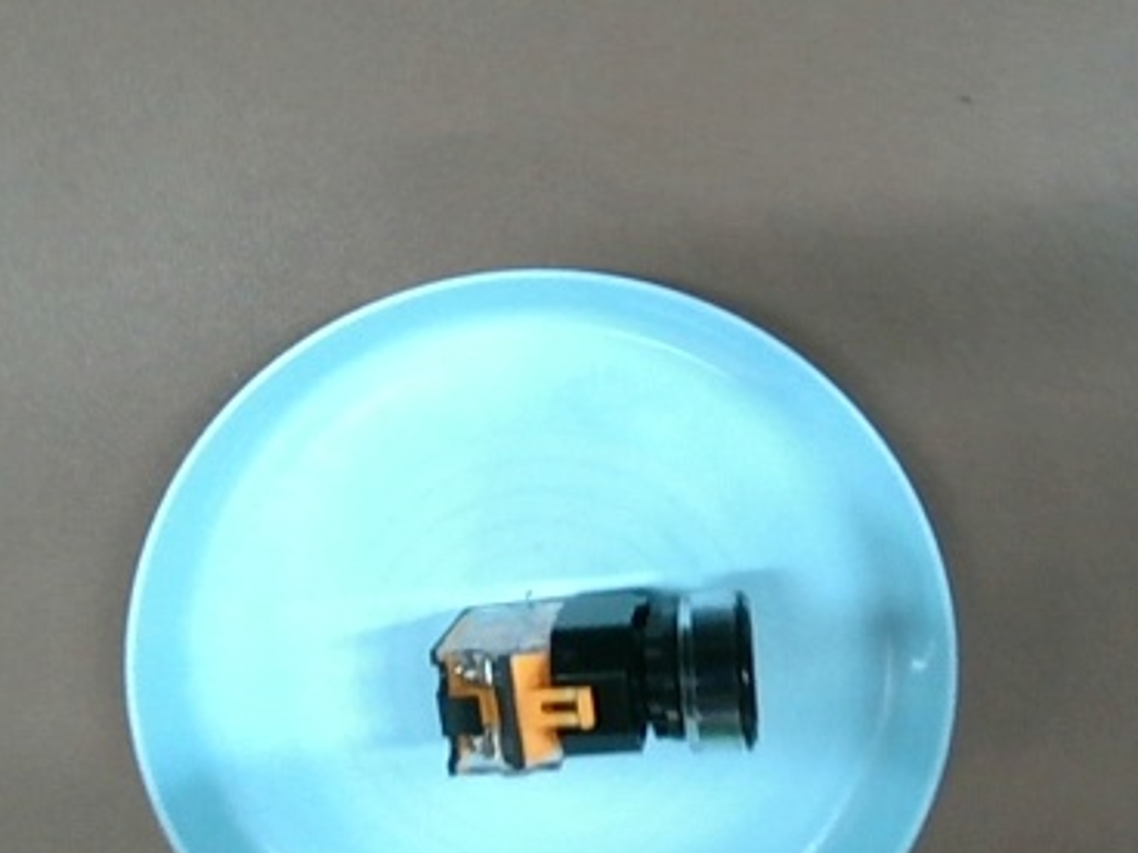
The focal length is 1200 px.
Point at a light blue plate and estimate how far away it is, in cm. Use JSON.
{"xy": [490, 434], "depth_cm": 26.8}
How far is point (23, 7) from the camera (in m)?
0.25
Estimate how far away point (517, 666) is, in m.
0.25
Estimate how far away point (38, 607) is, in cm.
28.1
